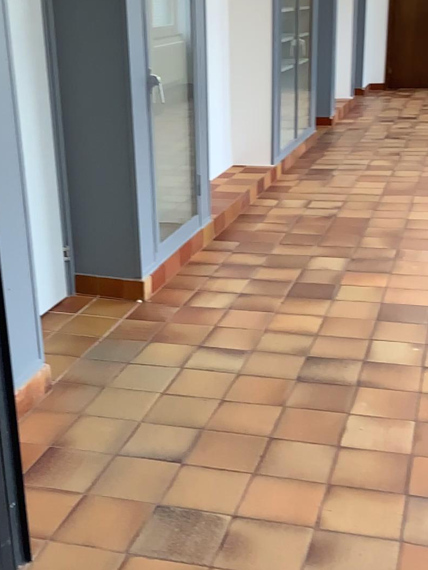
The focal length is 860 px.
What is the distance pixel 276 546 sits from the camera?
2.45 m

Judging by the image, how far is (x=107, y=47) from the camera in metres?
4.16

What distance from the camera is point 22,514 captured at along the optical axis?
2560mm

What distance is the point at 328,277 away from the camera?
4.70 metres

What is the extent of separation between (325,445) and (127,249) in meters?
1.82

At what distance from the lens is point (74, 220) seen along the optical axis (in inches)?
176

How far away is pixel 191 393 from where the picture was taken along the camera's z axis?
11.2 feet

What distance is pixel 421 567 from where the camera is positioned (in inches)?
92.4

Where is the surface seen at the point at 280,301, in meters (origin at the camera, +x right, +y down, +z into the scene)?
(0.34, 0.08, 4.39)

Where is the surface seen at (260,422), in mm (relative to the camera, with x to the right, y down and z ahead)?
(173, 511, 3182)

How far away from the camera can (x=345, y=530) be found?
2519mm

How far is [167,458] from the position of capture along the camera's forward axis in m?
2.94

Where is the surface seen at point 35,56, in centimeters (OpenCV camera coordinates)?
(-87, -111, 416)
